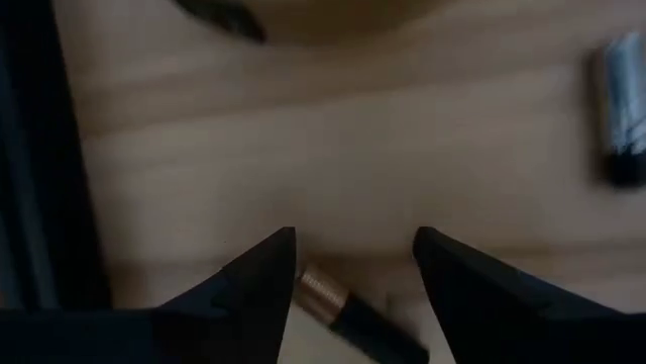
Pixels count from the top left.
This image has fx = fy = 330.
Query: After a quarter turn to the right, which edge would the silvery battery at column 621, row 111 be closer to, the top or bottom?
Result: bottom
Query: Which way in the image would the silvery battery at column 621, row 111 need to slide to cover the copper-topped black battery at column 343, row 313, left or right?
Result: left
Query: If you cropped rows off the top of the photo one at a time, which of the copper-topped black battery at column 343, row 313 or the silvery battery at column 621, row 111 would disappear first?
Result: the silvery battery
